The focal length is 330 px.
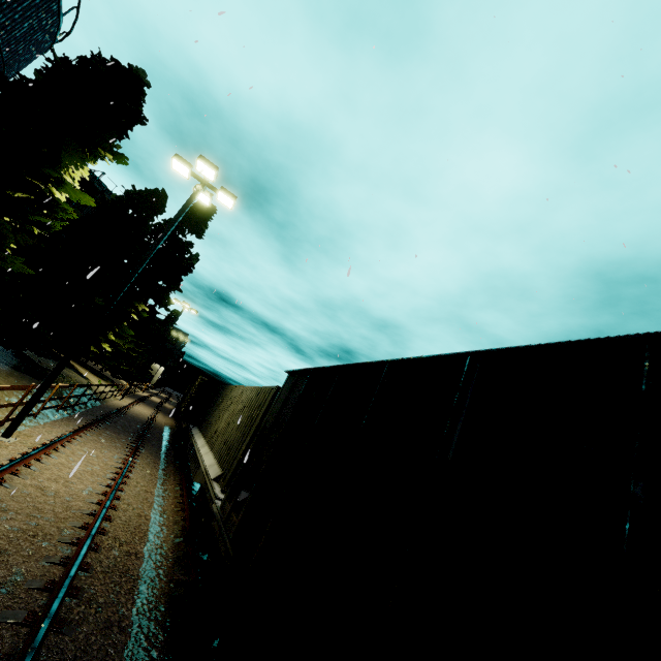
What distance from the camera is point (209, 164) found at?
36.3 feet

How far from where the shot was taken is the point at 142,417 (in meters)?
24.1

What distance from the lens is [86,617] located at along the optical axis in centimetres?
435

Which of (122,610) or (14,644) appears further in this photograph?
(122,610)

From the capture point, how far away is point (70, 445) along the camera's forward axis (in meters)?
10.6

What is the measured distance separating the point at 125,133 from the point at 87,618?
10702 mm

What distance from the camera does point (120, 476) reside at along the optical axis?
9352mm

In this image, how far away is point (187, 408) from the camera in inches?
1019

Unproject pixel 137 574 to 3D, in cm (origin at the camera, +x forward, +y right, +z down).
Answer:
(593, -346, 438)

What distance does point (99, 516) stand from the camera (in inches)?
258

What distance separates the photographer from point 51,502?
22.0ft

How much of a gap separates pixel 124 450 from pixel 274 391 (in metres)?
8.93

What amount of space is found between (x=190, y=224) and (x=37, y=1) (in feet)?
59.9

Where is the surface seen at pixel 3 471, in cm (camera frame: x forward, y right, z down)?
(673, -666, 287)

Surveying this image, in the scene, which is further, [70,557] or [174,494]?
[174,494]

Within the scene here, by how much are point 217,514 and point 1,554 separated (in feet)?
9.66

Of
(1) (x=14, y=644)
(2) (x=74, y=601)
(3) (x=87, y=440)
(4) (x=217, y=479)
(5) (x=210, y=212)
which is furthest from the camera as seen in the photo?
(5) (x=210, y=212)

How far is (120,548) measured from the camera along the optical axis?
6316mm

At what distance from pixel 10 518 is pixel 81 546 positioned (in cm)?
126

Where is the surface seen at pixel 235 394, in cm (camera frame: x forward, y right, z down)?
(1291, -369, 248)

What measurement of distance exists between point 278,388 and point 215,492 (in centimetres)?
260

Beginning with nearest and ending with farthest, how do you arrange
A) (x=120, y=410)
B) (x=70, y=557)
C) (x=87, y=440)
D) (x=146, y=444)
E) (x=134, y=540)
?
(x=70, y=557)
(x=134, y=540)
(x=87, y=440)
(x=146, y=444)
(x=120, y=410)

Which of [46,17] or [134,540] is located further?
[46,17]
